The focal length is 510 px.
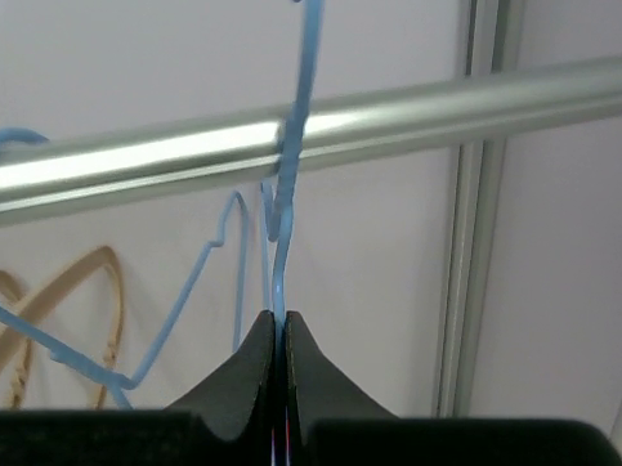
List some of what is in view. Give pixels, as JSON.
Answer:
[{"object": "metal rail", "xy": [256, 144]}, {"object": "thin blue wire hanger", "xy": [286, 228]}]

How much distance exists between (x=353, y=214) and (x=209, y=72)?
164 mm

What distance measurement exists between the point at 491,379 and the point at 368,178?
25.2 centimetres

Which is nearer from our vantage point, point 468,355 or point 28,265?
point 28,265

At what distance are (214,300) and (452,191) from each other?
226 mm

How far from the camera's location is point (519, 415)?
47.2cm

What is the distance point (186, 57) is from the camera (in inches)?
12.84

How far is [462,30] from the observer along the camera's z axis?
0.374 meters

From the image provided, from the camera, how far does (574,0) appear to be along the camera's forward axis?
31.5 centimetres

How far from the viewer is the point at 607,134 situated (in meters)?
0.313

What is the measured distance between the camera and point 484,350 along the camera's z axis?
506mm

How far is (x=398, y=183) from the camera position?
426 millimetres

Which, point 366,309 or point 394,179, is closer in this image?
point 394,179

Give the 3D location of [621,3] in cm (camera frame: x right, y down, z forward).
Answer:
(16.9, -12.5, 28.8)

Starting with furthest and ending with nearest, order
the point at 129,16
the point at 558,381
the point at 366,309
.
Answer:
1. the point at 366,309
2. the point at 558,381
3. the point at 129,16

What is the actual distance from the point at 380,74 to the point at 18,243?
0.288 m

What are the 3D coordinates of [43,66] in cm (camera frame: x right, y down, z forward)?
(-16.2, -10.1, 30.1)

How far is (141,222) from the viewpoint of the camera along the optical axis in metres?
0.371
